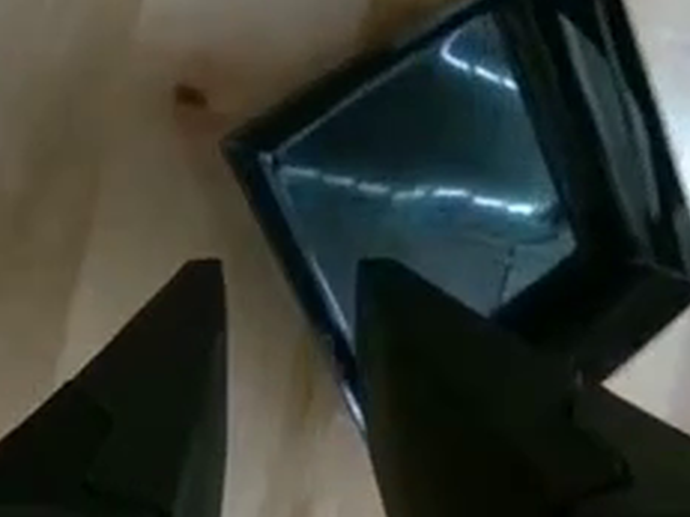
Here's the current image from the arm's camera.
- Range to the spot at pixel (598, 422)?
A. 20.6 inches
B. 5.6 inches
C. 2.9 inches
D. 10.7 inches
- C.
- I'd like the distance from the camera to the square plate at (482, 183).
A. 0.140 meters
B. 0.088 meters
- A.
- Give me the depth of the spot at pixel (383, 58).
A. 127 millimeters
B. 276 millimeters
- A.
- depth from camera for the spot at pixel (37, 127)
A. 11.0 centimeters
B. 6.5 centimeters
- A.
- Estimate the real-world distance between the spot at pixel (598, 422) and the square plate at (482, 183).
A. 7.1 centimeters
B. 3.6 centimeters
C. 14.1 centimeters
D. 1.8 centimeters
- A.
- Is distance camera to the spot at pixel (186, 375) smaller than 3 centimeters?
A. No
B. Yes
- A.
